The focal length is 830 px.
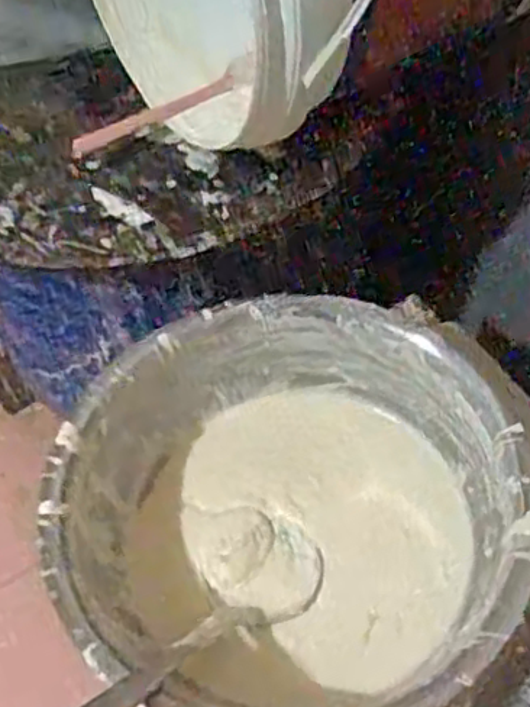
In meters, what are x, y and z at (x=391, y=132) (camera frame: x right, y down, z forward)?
(0.118, -0.202, 0.771)

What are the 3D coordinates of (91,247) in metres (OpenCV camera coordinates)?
(-0.145, -0.089, 0.743)

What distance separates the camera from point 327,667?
694 mm

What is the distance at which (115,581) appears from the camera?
0.705 m

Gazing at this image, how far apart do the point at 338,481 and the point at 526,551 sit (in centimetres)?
19.7

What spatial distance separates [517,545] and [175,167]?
17.60 inches

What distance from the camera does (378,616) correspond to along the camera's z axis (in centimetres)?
70.8

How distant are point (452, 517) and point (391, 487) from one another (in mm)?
64

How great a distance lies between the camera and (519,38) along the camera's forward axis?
2.401ft

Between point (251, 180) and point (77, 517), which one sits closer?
point (77, 517)

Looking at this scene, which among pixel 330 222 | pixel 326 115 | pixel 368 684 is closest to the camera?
pixel 368 684

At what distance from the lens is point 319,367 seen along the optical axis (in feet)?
2.656

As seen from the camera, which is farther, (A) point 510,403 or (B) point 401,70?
(A) point 510,403

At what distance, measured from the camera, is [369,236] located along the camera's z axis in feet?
2.775

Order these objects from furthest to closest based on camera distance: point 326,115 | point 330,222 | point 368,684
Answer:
point 330,222 > point 326,115 > point 368,684

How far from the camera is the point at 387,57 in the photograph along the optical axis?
71.8 cm

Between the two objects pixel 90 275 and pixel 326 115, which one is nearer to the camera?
pixel 326 115

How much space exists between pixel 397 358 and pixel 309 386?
0.307 feet

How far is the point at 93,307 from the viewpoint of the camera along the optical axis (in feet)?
2.926

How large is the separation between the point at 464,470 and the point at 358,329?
165 mm

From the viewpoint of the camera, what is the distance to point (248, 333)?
2.601 ft

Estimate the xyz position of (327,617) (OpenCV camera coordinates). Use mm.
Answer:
(56, 234, 717)

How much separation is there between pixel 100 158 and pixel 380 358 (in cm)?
30.7
